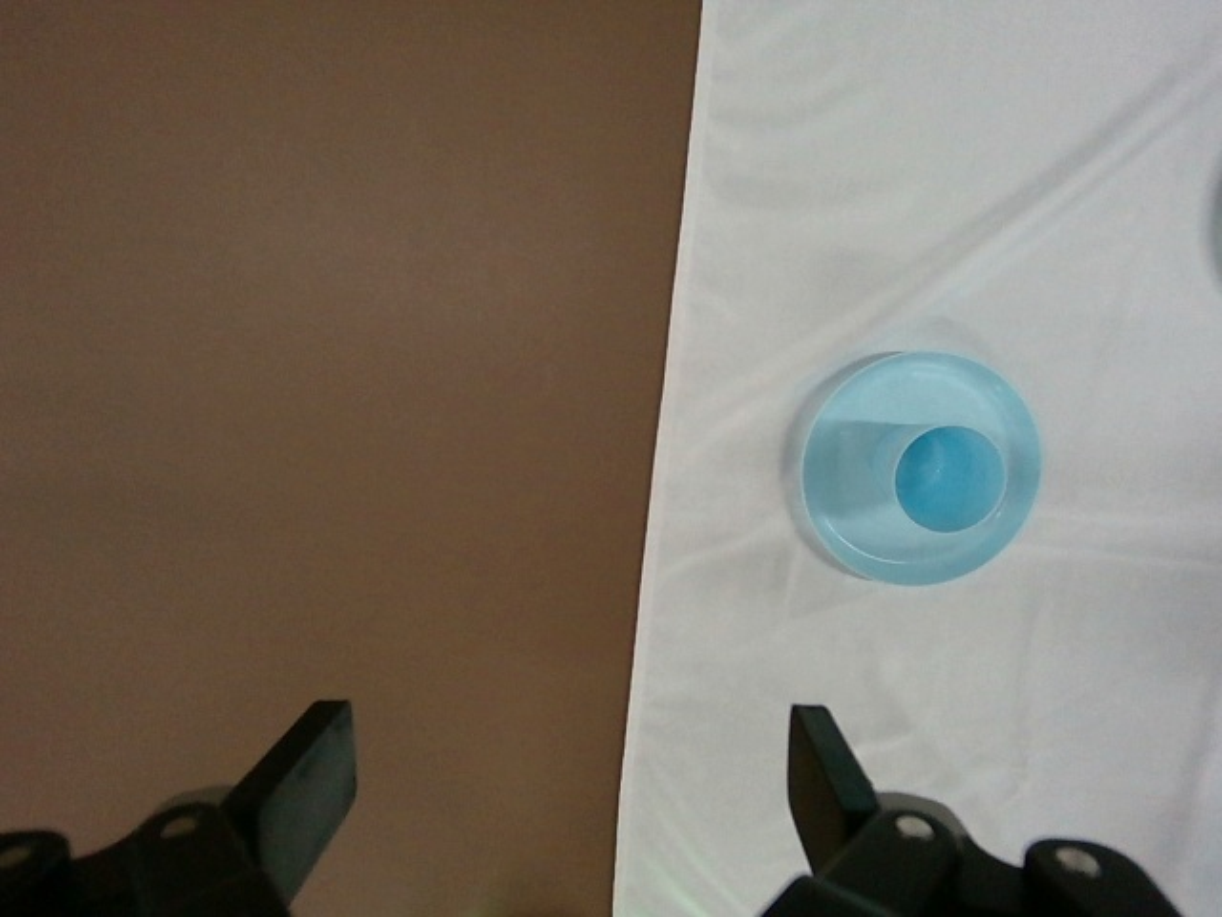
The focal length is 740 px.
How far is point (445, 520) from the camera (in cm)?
60.6
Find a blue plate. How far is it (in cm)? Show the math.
Location: (841, 505)
Opposite edges: (793, 469), (1041, 469)
Span in pixels = 1041 - 793 = 248 px
True span ≈ 19.5 cm
Distance from the camera = focal length · true span / span in pixels = 740 · 19.5 / 248 = 58.2 cm
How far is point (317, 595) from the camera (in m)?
0.62
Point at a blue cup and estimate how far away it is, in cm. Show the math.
Location: (949, 480)
Opposite edges: (791, 468), (1039, 468)
Span in pixels = 1039 - 791 = 248 px
True span ≈ 19.4 cm
Distance from the camera = focal length · true span / span in pixels = 740 · 19.4 / 248 = 57.9 cm
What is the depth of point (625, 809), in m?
0.65
